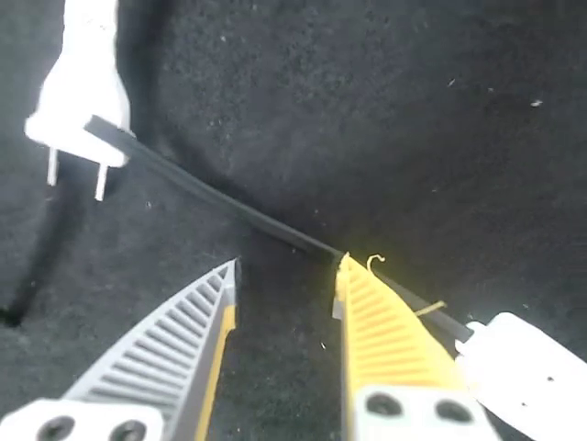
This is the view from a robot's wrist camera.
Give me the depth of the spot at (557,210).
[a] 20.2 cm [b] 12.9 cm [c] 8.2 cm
b
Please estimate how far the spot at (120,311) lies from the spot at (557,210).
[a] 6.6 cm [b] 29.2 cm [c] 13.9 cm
c
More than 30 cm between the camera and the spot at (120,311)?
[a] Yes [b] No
b
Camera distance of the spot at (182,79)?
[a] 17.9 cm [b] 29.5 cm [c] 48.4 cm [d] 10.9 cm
d
